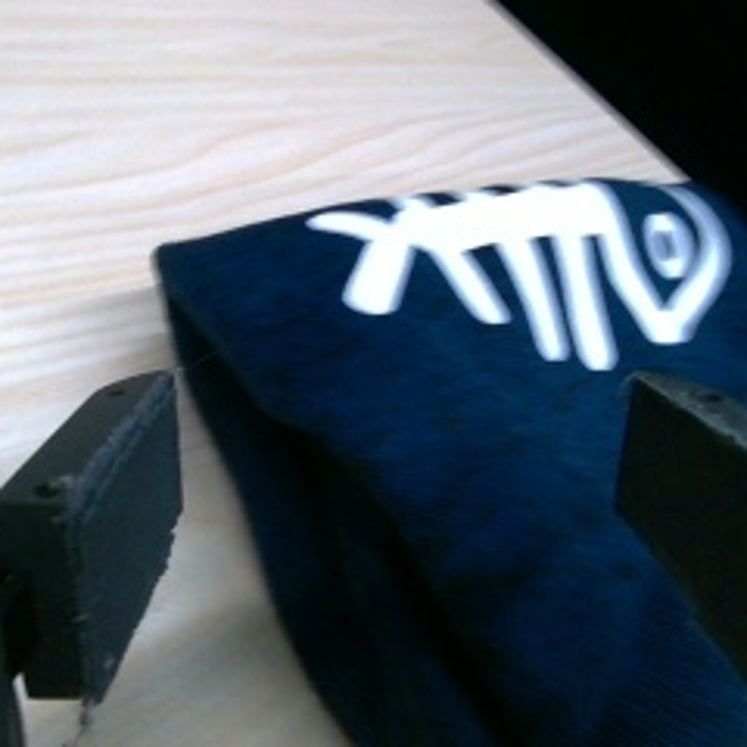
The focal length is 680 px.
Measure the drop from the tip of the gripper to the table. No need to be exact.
Approximately 0.06 m.
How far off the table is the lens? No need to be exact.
Approximately 0.14 m.
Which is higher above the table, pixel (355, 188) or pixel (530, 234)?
Pixel (530, 234).
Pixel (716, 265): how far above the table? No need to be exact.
Approximately 0.05 m.
